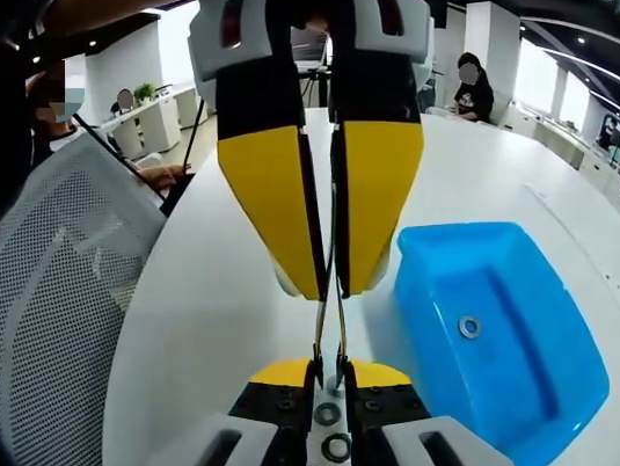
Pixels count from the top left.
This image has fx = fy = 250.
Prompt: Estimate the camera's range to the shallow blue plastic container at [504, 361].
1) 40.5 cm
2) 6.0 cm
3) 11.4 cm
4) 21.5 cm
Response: 3

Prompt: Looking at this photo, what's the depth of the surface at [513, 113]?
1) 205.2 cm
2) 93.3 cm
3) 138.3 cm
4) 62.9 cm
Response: 1

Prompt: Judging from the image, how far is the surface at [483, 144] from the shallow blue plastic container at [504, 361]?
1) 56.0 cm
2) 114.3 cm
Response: 1

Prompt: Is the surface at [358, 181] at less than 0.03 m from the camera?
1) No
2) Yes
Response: 1

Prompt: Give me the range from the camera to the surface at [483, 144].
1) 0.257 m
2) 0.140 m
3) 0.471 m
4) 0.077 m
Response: 3

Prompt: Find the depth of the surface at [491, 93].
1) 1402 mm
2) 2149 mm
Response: 1

